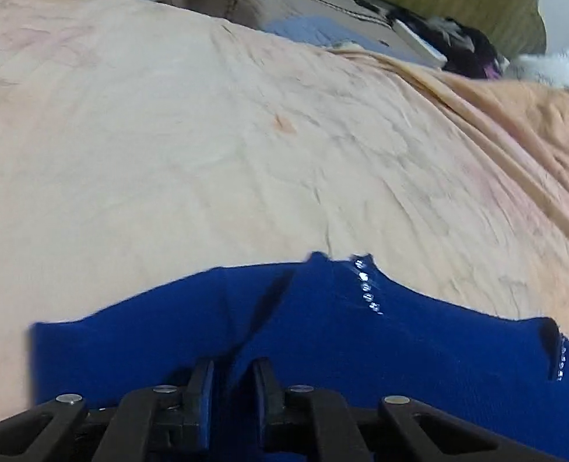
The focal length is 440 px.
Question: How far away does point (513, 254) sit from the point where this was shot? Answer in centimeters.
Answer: 35.9 centimeters

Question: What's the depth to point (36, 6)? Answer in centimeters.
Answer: 33.5 centimeters

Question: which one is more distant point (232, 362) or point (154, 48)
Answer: Point (154, 48)

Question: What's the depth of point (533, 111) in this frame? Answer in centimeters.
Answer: 65.8 centimeters

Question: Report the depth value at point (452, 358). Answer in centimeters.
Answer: 22.9 centimeters

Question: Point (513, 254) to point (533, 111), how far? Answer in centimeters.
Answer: 44.3 centimeters

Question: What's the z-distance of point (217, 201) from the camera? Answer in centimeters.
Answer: 24.6 centimeters

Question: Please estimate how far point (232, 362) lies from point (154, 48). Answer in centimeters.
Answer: 29.8 centimeters

